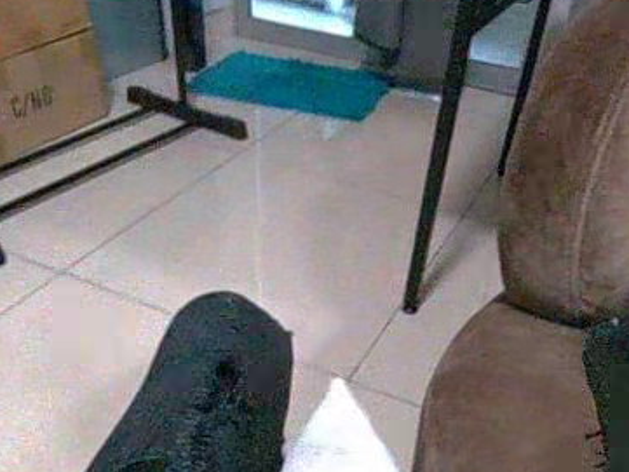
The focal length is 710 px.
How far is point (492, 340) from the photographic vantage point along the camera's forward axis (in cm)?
56.6

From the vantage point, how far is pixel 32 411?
0.964 m

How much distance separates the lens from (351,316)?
44.46 inches

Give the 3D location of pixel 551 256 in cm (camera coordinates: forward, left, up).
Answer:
(53.4, -18.5, -1.6)

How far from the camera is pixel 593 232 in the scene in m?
0.510

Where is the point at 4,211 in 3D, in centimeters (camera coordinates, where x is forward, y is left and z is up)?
(135.0, 55.9, 4.2)

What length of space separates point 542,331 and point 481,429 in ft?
0.380

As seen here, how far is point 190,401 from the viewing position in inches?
2.80

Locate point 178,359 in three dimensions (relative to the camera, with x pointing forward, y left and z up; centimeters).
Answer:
(8.2, 1.5, -1.4)

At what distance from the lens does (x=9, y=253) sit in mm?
1264

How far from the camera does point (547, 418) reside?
474mm

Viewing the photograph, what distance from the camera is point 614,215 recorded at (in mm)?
503

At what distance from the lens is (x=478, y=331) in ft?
1.935

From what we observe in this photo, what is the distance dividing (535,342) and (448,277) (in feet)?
2.208

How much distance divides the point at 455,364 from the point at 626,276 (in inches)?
5.94

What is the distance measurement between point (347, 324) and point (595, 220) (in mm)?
644

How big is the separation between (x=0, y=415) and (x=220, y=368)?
39.14 inches
